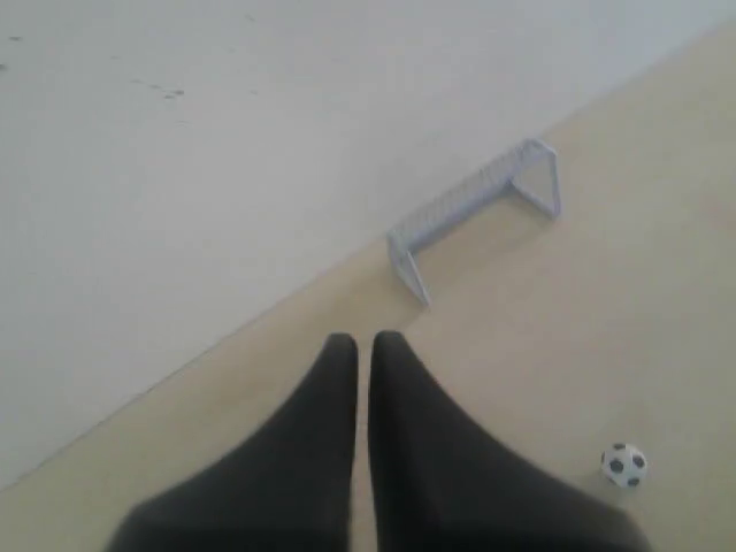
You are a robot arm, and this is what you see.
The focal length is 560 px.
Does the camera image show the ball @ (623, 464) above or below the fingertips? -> Below.
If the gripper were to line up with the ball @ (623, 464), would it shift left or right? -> Right.
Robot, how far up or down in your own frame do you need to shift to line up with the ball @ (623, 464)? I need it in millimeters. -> Down 255 mm.
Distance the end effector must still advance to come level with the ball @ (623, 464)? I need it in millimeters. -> 275 mm.
